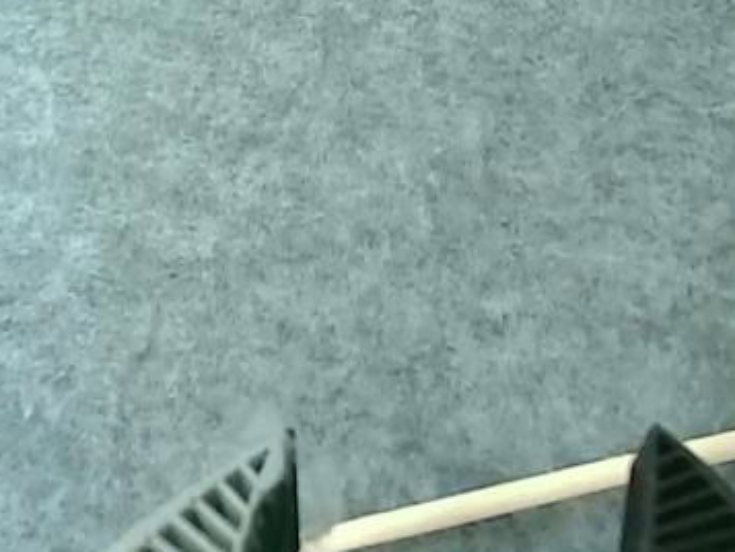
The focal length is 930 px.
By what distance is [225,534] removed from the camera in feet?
0.340

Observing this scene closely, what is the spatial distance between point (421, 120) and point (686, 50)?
7.0 cm

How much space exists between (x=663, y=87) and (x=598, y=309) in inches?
2.48

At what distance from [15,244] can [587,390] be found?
13.2 cm

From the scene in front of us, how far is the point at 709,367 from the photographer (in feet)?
0.644

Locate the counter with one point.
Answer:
(357, 112)

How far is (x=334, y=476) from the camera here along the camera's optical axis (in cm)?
18.9

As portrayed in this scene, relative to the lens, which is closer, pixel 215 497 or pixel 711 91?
pixel 215 497

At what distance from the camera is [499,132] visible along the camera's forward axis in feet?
0.732

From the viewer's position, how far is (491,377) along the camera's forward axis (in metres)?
0.197

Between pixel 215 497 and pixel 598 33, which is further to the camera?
pixel 598 33

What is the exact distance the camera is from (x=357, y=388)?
19.7 centimetres

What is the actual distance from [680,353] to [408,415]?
6.0 centimetres

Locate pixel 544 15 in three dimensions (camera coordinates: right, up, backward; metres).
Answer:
(0.045, 0.066, -0.237)

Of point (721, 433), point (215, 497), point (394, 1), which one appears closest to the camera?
point (215, 497)

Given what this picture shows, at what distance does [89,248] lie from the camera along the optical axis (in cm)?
21.3

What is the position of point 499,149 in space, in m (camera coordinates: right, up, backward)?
(0.031, 0.030, -0.221)

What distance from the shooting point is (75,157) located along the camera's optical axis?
224 mm
